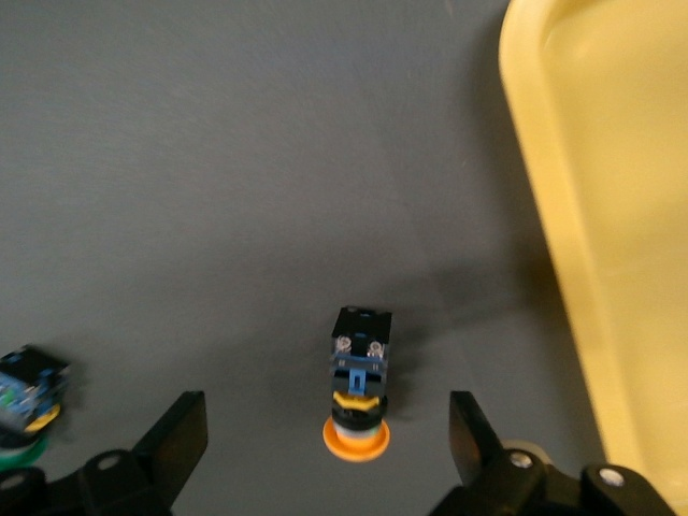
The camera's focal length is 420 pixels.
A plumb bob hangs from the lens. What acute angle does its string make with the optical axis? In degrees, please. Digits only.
21
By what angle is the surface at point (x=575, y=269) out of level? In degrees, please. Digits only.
3
